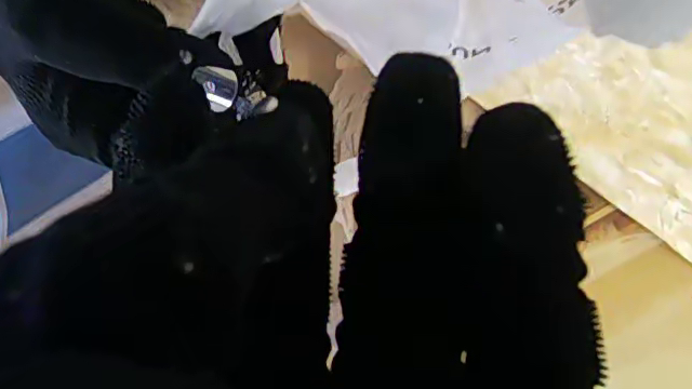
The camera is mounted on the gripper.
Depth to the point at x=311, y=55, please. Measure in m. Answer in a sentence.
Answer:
It's about 0.759 metres away.
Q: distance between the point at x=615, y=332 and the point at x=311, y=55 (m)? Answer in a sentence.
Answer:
I'd say 0.461 metres.
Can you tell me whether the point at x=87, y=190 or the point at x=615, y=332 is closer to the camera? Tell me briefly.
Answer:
Should be the point at x=615, y=332.
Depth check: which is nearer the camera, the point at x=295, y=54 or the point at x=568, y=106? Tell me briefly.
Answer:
The point at x=568, y=106, I think.
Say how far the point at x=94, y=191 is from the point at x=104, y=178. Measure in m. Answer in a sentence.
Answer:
I'd say 0.021 metres.
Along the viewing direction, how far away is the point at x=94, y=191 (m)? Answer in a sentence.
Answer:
Its depth is about 0.706 metres.
